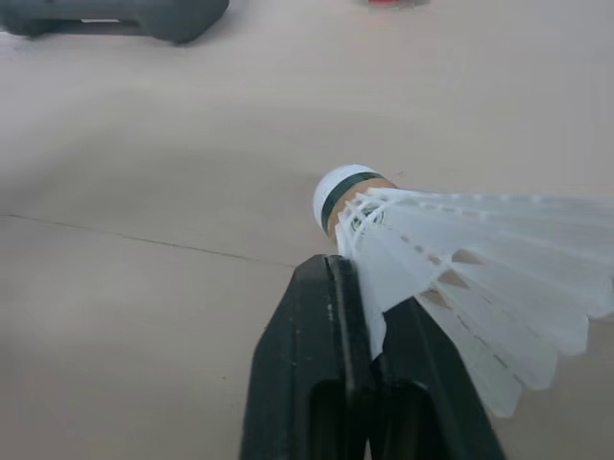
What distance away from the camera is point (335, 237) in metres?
0.113

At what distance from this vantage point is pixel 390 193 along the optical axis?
0.110 m

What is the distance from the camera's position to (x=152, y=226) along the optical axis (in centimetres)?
15.5

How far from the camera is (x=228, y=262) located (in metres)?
0.133

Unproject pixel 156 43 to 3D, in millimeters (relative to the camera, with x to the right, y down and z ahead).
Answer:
(-125, -157, 305)

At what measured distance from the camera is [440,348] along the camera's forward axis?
0.064 metres

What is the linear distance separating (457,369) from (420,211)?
5.6cm

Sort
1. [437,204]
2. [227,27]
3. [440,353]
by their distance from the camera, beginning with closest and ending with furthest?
[440,353], [437,204], [227,27]

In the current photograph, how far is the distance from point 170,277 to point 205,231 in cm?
2.3

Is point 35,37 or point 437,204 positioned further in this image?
point 35,37

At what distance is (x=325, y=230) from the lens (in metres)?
0.120

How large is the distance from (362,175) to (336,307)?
0.059 metres

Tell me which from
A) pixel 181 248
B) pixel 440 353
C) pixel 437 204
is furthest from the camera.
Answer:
pixel 181 248

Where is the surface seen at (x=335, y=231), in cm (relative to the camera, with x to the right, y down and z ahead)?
(0.8, -0.1, 11.3)

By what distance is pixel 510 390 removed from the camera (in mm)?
85

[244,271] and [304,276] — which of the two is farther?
[244,271]

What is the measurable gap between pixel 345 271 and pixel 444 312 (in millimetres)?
38

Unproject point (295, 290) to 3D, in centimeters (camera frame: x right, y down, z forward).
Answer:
(-0.3, 1.1, 7.2)

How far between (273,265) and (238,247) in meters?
0.018

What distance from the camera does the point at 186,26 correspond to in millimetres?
273

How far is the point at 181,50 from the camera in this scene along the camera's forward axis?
0.289 meters

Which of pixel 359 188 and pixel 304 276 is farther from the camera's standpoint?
pixel 359 188

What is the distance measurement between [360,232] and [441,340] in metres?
0.040
